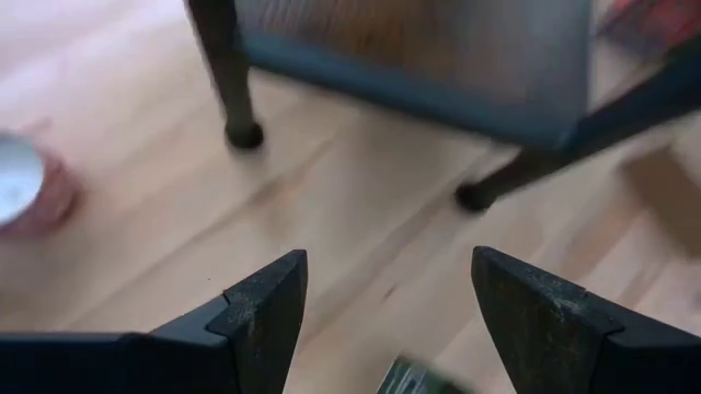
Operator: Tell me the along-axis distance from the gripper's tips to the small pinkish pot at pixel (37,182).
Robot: ~9.5 cm
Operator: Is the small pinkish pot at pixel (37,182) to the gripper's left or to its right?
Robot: Left
